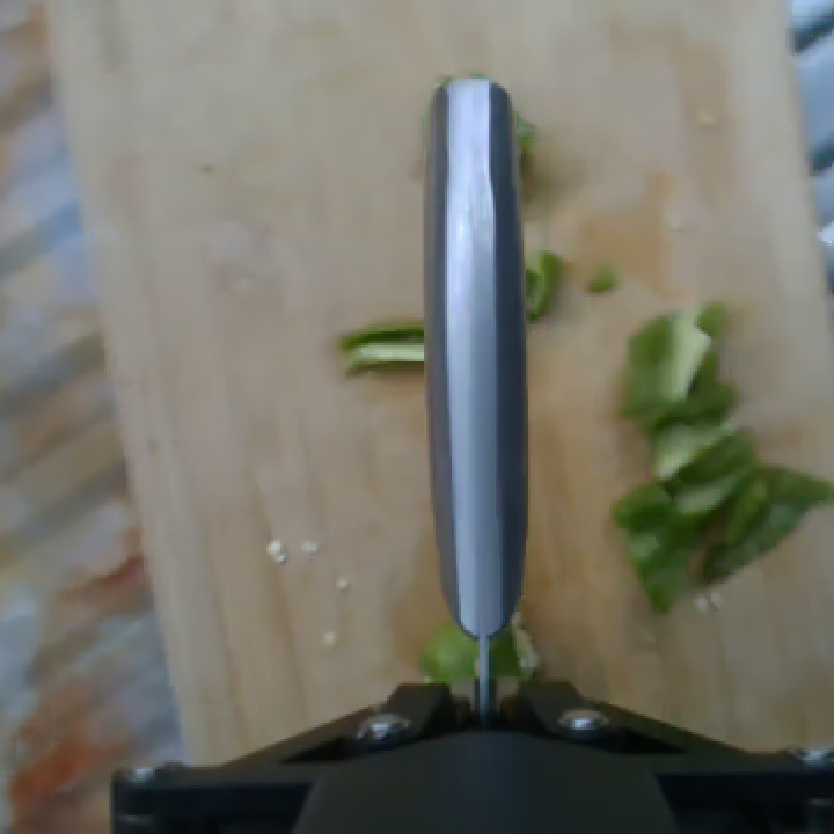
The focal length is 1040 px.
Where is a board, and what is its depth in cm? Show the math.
Pixel: (244, 103)
Endpoints: (130, 458), (832, 340)
Size in the image = √((832 − 130)² + (458 − 340)²) = 712 px
Real size ≈ 23.4 cm
Depth = focal length × real size / size in the image = 1040 × 23.4 / 712 = 34.2 cm
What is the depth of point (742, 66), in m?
0.344
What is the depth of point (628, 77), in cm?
34.2
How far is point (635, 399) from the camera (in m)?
0.339
